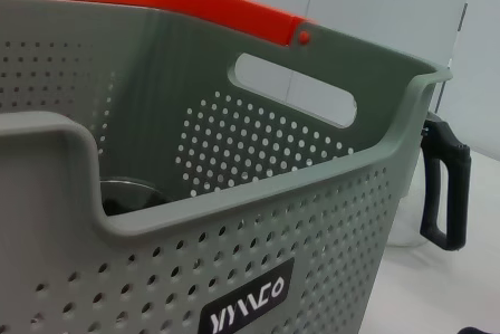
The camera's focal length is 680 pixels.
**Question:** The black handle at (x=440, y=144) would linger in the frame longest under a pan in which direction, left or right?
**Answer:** Right

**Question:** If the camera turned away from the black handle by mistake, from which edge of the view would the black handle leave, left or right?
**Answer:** Right

